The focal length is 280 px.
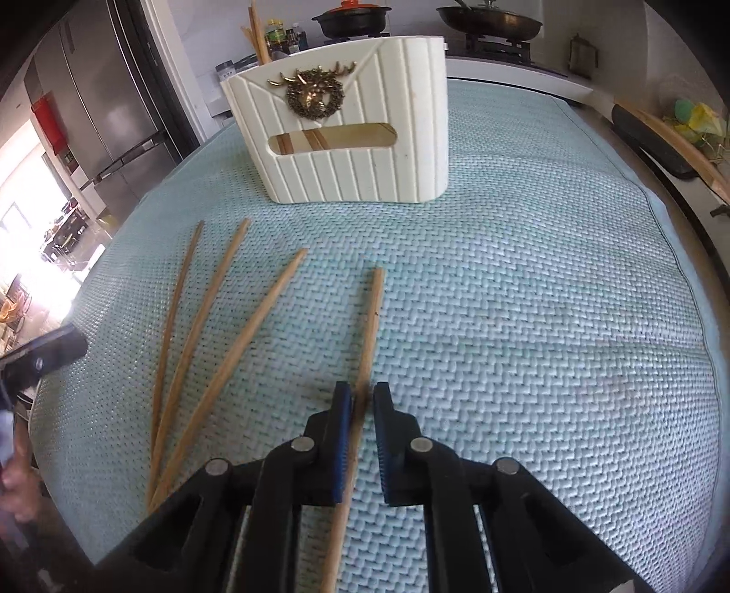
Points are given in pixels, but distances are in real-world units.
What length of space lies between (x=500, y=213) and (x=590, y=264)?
0.078 meters

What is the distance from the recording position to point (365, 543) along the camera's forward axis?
9.2 cm

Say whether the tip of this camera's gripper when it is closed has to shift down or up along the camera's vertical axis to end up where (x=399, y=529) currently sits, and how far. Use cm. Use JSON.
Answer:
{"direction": "down", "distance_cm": 5.5}

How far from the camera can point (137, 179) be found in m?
0.792

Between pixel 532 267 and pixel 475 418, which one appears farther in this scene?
pixel 532 267

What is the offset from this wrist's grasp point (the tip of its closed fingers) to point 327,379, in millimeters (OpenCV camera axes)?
(-18, -5, 9)

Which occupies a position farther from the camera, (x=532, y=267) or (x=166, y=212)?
(x=166, y=212)

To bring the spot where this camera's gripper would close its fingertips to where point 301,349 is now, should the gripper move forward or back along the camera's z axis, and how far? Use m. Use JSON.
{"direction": "forward", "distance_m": 0.020}

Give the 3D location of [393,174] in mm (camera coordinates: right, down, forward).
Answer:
(23, -99, 180)

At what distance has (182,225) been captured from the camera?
0.846ft

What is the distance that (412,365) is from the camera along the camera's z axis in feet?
0.442

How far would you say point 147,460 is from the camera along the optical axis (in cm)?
12.3

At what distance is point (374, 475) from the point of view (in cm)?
11.0

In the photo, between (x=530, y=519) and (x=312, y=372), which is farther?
(x=312, y=372)

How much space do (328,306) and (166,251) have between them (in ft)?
0.686

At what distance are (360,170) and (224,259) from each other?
0.124 metres

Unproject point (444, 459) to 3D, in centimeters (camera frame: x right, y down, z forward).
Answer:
(2.3, 3.9, 6.7)

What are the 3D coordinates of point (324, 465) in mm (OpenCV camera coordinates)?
(-10, 42, 70)

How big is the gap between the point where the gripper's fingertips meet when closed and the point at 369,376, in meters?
0.009

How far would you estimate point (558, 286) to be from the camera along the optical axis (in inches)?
5.60

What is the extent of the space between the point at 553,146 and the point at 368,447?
377 millimetres

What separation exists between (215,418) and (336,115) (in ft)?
0.644

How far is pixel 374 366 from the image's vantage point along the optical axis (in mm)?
138

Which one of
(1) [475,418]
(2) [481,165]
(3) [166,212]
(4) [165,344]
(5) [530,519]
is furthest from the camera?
(3) [166,212]

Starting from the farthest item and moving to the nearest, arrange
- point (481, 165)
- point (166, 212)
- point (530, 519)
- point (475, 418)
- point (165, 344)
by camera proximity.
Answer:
point (166, 212), point (481, 165), point (165, 344), point (475, 418), point (530, 519)

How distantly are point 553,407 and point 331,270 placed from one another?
0.151m

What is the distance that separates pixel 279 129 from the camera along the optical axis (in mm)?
161
